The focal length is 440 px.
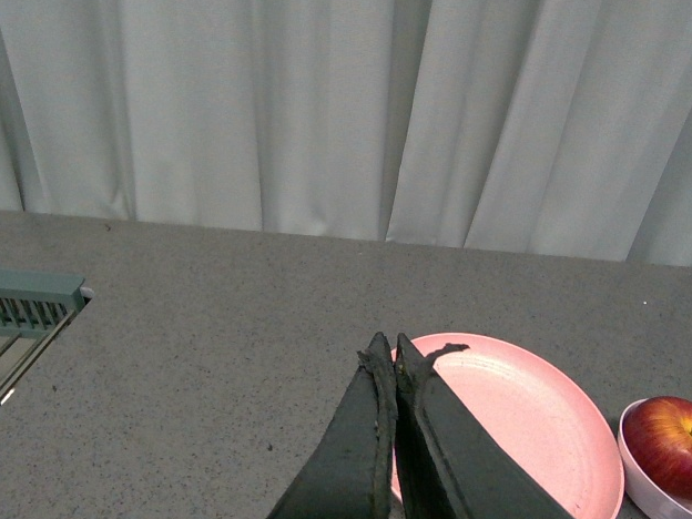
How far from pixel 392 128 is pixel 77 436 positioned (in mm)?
524

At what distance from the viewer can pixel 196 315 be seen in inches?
21.16

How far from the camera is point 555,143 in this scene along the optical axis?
0.62 meters

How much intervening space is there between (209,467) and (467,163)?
1.703 feet

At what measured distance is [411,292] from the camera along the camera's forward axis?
0.61 meters

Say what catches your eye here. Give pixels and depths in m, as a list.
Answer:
- teal slatted rack (28, 311): 0.570 m
- apple (668, 444): 0.347 m
- plate (532, 420): 0.429 m

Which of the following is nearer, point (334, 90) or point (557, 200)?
point (334, 90)

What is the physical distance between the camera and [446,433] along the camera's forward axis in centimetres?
6.9

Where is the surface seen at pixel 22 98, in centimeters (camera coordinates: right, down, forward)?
(-45.5, -22.7, 61.9)

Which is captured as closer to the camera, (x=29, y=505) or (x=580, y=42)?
(x=29, y=505)

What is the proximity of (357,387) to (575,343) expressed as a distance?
1.799 ft

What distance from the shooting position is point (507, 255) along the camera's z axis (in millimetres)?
712

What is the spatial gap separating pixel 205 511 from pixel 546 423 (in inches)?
12.59

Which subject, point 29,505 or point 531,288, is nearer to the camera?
point 29,505

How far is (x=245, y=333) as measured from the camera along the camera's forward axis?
51.6 cm

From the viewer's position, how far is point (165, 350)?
484mm

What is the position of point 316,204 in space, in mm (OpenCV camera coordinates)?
(-46, -86, 696)

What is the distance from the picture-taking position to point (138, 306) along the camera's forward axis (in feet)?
1.79
